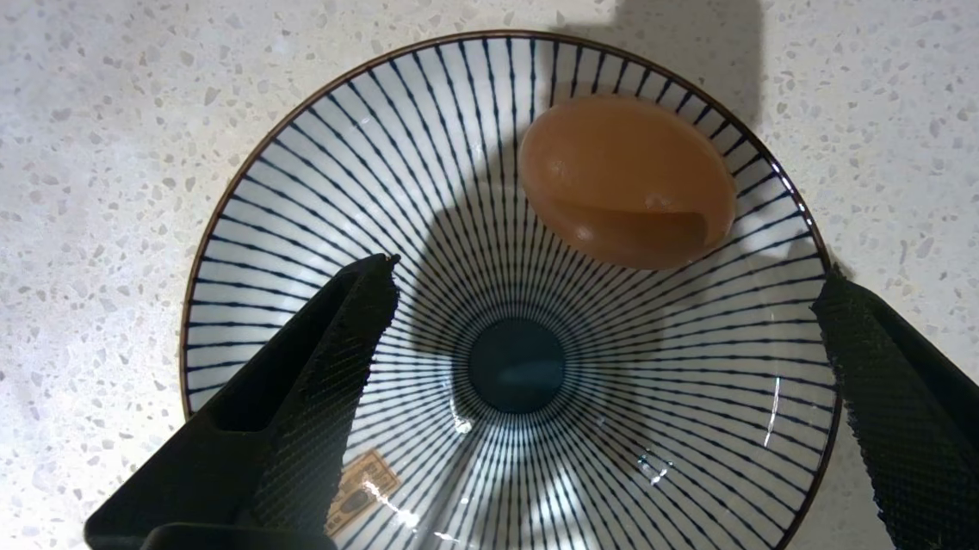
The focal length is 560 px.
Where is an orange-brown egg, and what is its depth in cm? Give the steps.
Position in the image: (628, 181)
Edge pixels: (518, 160), (735, 203)
Apparent size = sqrt((735 - 518)**2 + (203 - 160)**2) = 221 px
Actual size ~ 5.8 cm
Distance = focal length * actual size / apparent size = 560 * 5.8 / 221 = 14.7 cm
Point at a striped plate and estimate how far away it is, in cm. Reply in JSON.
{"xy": [258, 216], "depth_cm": 15.3}
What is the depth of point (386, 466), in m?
0.18
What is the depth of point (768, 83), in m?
0.18
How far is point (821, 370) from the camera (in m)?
0.15
